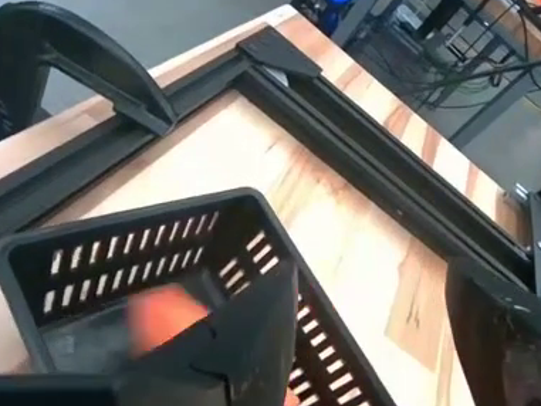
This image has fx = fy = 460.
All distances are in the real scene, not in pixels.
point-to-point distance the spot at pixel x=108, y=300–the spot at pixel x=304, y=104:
220 millimeters
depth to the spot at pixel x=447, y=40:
2518 millimeters
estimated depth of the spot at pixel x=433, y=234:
361 millimeters
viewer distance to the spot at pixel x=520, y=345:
68 millimeters
